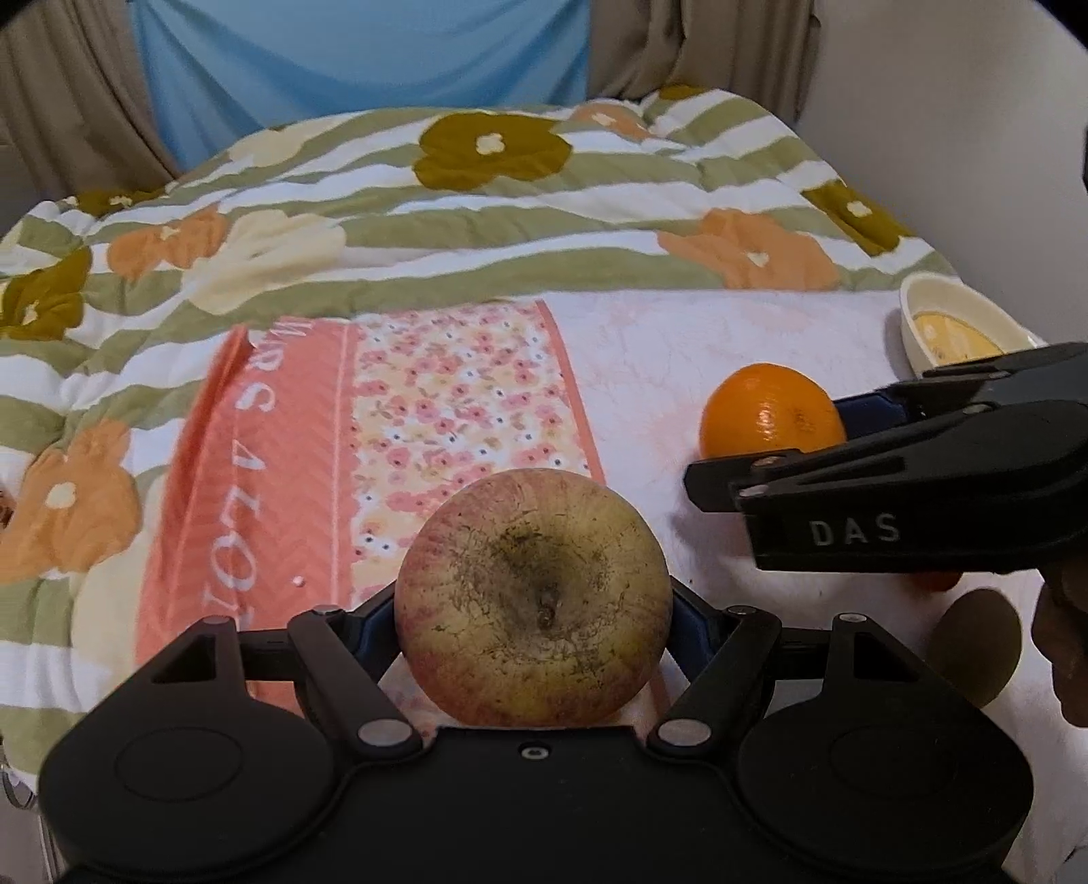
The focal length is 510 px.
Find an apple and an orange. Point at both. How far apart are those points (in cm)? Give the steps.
Apple: pixel (534, 593), depth: about 10.9 cm
Orange: pixel (765, 406), depth: about 16.3 cm
Difference across the image: about 9.4 cm
Depth difference = 16.3 - 10.9 = 5.4 cm
Straight-line distance = sqrt(difference across the image^2 + depth difference^2) = sqrt(9.4^2 + 5.4^2) = 10.8 cm
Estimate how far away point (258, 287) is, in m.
0.577
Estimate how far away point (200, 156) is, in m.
0.950
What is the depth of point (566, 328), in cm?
26.5
